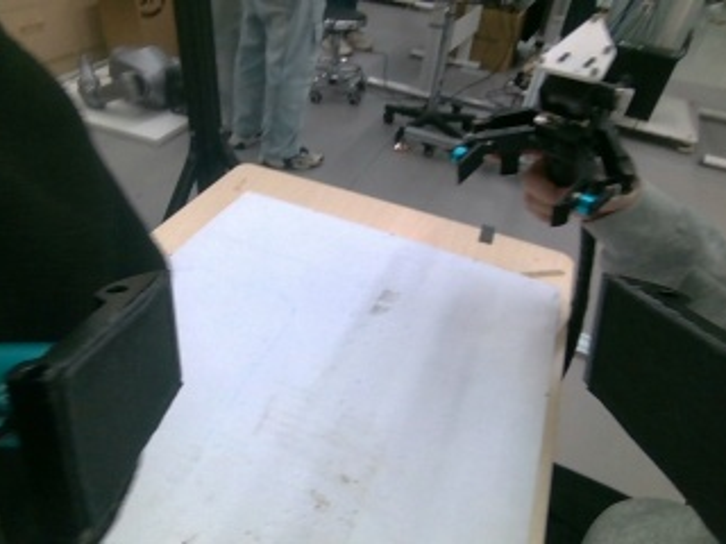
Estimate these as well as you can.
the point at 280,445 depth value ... 0.5 m.
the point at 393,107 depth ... 2.6 m.
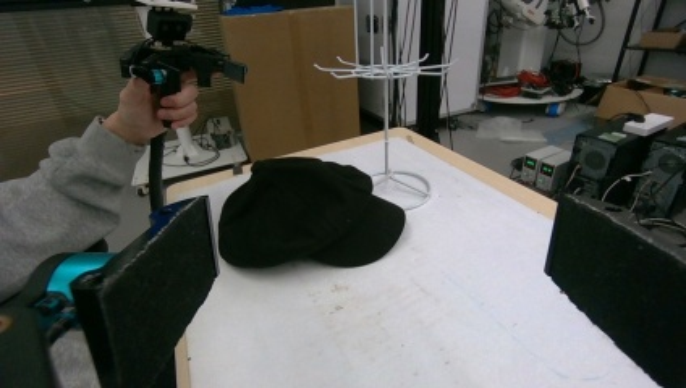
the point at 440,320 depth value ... 0.4 m.
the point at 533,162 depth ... 1.9 m.
